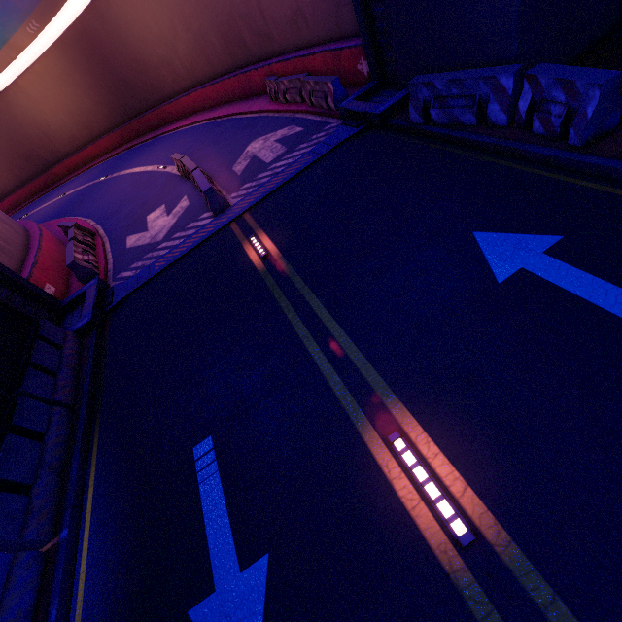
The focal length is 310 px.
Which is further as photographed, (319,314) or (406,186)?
(406,186)

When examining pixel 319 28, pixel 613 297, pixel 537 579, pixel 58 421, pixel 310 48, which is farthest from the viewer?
pixel 310 48

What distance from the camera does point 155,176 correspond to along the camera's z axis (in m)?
17.0

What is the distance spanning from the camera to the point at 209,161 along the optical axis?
14.4m

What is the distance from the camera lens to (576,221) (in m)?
4.49

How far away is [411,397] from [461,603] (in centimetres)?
192

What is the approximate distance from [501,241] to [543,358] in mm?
2055

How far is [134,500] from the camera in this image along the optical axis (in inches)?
190

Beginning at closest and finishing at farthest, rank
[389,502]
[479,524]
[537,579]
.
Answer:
[537,579], [479,524], [389,502]

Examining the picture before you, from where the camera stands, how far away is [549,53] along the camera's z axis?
6.26m

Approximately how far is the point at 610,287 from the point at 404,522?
3673mm

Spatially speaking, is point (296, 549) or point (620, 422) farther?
point (296, 549)

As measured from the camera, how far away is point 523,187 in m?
5.32

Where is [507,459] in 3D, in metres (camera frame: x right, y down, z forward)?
(2.02, 1.52, 3.19)

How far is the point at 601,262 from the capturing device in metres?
3.99

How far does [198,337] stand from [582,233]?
680 cm

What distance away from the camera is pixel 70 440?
6.06 m

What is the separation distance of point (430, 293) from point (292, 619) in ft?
14.1

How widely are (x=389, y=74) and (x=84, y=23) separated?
25.5 metres

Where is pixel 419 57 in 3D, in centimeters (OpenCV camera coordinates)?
(277, -647, 795)

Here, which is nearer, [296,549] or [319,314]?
[296,549]

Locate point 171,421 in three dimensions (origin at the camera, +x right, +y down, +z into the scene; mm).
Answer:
(-2468, 1952, 5504)

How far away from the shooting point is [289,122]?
42.1 ft
